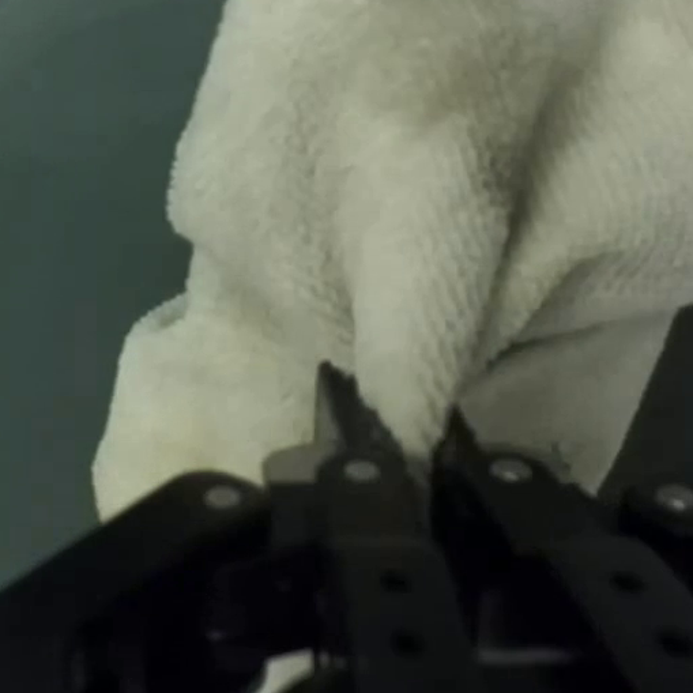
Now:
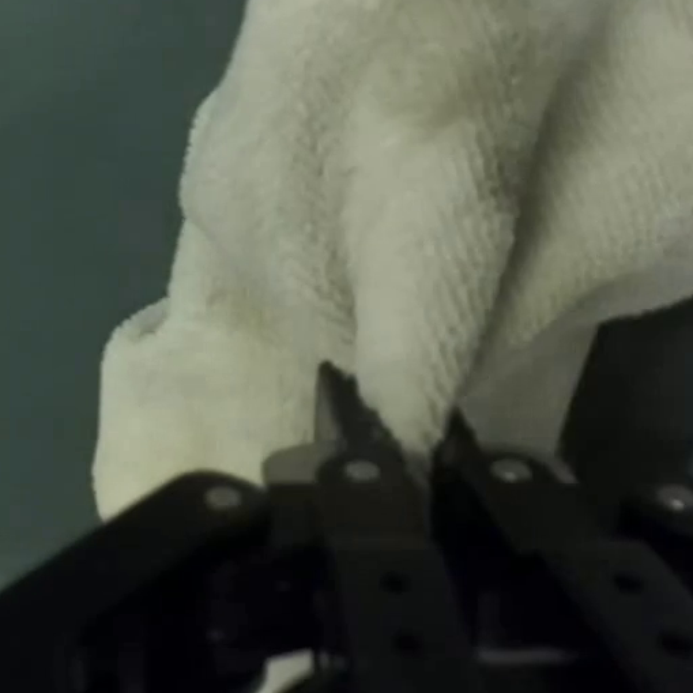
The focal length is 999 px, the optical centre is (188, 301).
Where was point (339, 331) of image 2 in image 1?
moved
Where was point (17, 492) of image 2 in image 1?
hidden
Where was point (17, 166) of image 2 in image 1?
[159, 297]
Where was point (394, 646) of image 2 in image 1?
on the gripper
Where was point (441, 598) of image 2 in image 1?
on the gripper
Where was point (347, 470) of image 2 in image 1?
on the gripper
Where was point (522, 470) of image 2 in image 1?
on the gripper
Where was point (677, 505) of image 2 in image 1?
on the gripper
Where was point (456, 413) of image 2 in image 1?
on the gripper
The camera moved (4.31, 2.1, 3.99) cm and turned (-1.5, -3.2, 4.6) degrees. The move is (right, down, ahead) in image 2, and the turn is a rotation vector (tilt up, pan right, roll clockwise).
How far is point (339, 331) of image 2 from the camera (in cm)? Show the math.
Match in image 1: it moved, so can't triangulate
Estimated depth ≈ 16.0 cm
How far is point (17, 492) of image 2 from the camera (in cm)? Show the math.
Match in image 1: hidden, so can't triangulate
Estimated depth ≈ 23.6 cm
